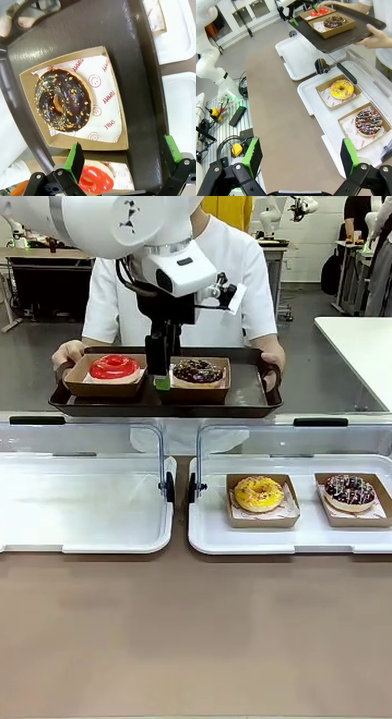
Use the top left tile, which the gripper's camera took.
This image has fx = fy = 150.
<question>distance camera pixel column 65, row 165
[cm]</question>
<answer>Pixel column 65, row 165 sits about 11.0 cm away.</answer>
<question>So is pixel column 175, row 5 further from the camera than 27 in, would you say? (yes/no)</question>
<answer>no</answer>
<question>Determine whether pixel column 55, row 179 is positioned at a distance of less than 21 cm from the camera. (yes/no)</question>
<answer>yes</answer>
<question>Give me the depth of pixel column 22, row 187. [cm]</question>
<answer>Its depth is about 270.4 cm.</answer>
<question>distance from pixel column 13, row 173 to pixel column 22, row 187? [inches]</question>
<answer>Around 128.7 in, point to point.</answer>
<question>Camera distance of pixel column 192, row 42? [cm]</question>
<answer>That's 28.3 cm.</answer>
